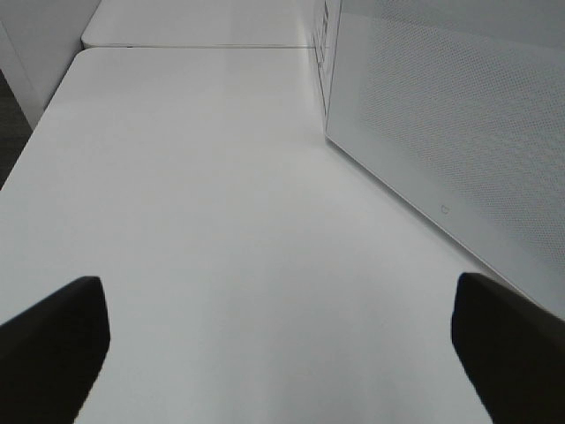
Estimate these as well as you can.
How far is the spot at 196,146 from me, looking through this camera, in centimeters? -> 52.8
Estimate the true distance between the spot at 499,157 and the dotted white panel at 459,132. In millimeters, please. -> 38
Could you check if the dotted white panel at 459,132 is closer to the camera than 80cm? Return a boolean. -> True
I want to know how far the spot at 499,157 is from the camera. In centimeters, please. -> 33.8
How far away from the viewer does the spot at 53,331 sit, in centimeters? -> 9.4
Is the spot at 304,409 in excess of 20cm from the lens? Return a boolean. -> True
